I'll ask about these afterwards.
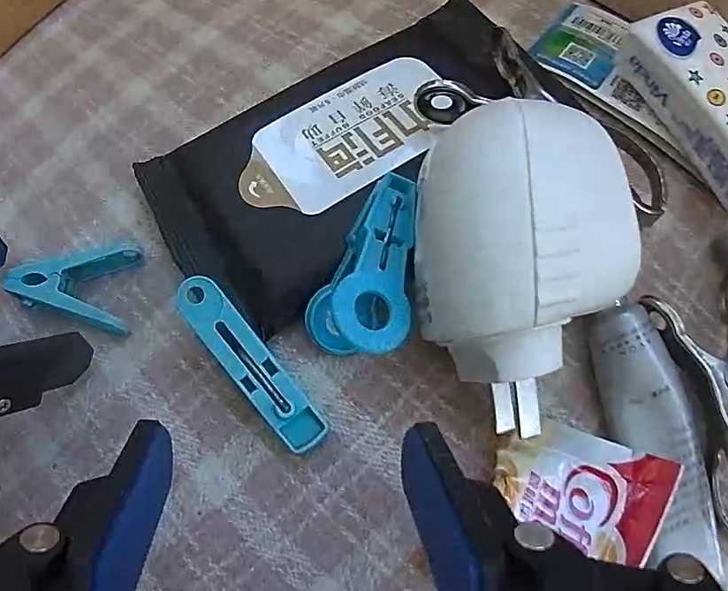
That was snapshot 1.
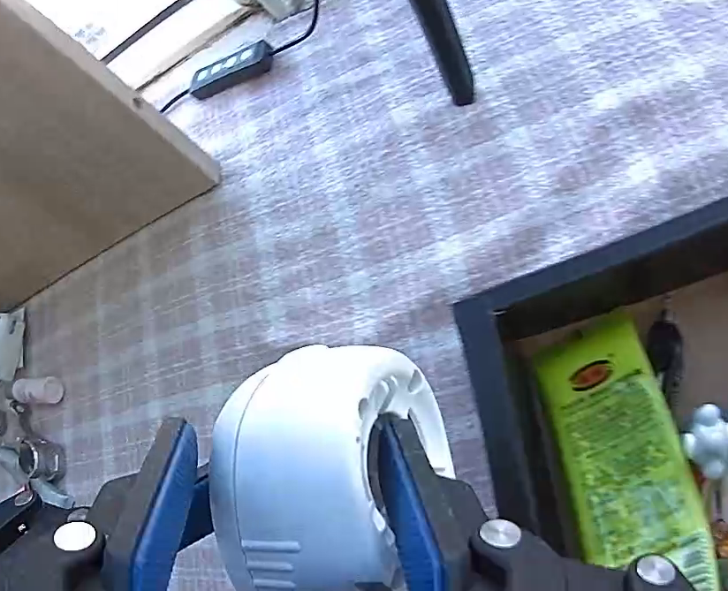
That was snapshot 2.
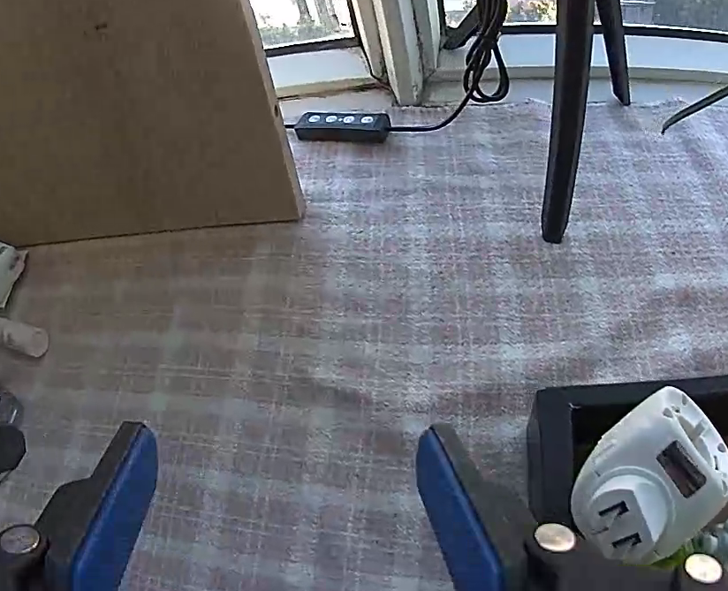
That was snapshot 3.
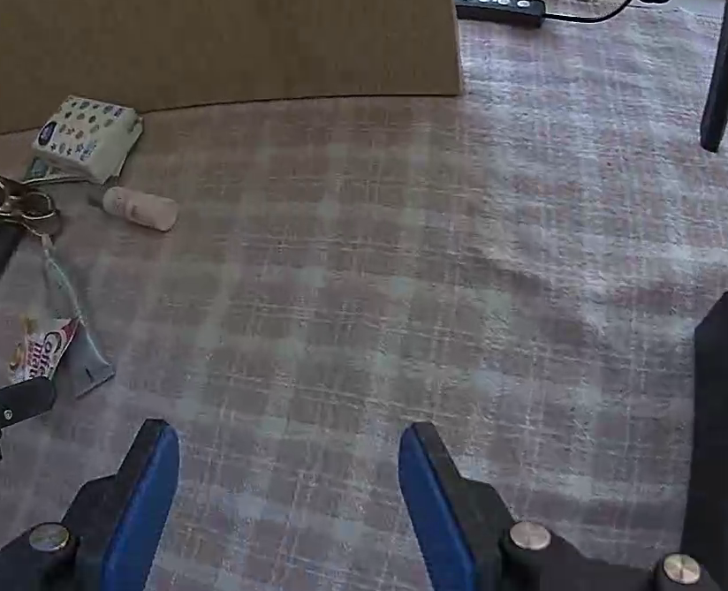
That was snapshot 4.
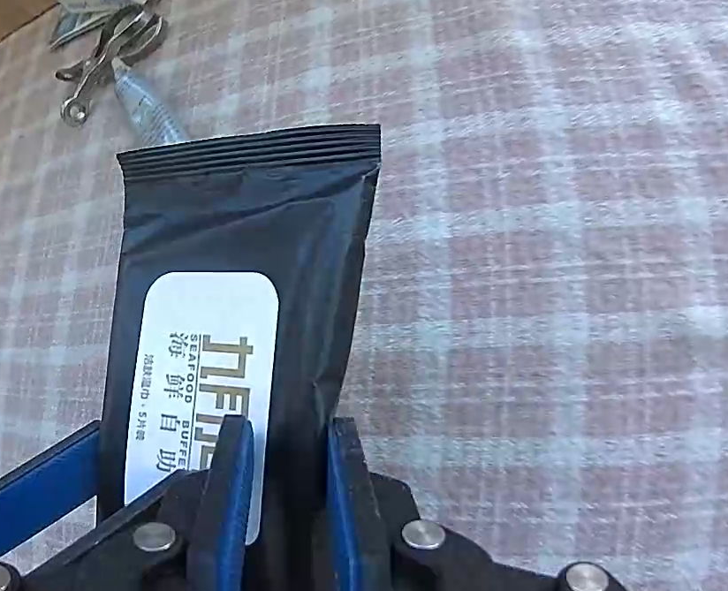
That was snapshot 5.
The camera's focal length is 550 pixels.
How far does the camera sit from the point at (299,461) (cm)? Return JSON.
{"answer_cm": 11.0}

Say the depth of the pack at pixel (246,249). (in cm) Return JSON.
{"answer_cm": 12.2}

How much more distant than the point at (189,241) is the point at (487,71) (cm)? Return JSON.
{"answer_cm": 7.4}

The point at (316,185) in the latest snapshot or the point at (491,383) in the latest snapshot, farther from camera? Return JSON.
{"answer": "point at (491,383) in the latest snapshot"}

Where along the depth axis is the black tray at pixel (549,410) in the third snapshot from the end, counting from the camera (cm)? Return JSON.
{"answer_cm": 20.4}

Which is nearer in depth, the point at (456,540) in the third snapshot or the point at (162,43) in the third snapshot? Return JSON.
{"answer": "point at (456,540) in the third snapshot"}

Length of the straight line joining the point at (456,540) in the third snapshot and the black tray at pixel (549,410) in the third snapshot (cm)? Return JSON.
{"answer_cm": 12.7}

